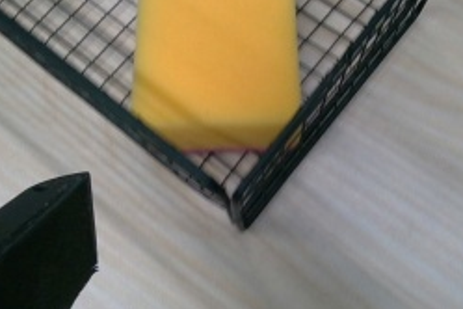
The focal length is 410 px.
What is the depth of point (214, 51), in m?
0.167
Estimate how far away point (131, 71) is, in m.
0.204
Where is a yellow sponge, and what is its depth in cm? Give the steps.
Position in the image: (218, 92)
Edges: (138, 41), (296, 41)
Span in pixels = 296 - 138 = 158 px
Actual span ≈ 6.6 cm
Distance = focal length × actual span / span in pixels = 410 × 6.6 / 158 = 17.1 cm
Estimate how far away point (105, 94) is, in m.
0.113
